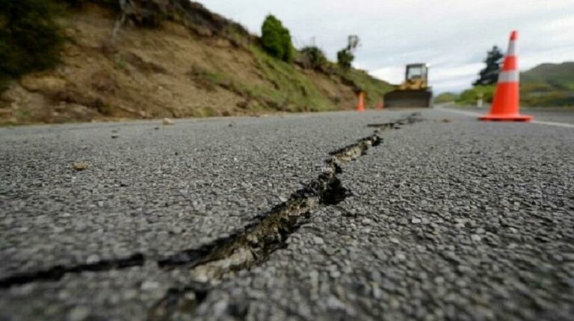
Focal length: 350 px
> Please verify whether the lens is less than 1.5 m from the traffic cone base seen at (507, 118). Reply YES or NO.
NO.
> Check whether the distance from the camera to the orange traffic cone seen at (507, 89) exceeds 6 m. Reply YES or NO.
NO.
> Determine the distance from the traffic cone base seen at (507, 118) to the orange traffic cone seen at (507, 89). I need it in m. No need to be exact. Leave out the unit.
0.3
